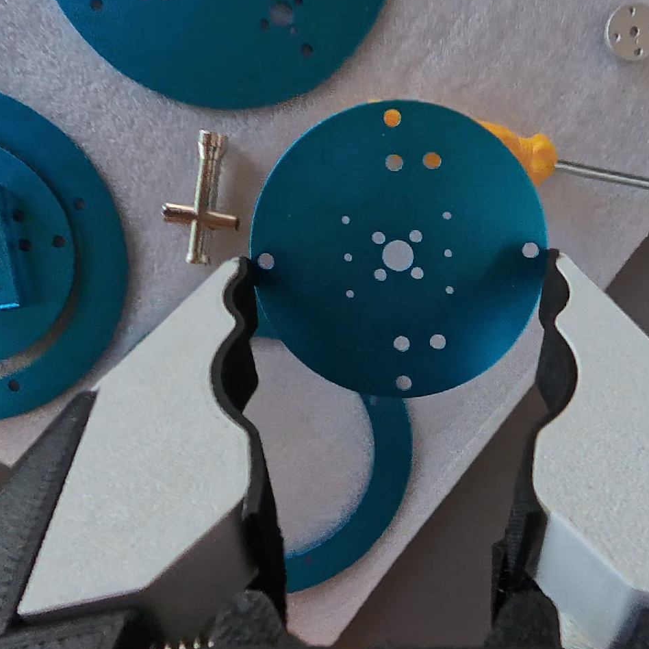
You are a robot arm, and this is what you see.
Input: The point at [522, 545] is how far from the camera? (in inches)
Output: 2.8
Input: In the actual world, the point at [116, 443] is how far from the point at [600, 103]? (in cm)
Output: 19.9
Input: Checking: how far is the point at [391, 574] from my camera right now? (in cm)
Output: 23.4
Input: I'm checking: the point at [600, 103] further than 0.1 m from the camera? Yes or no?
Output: Yes.
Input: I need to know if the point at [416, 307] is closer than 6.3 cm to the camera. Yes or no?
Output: No.
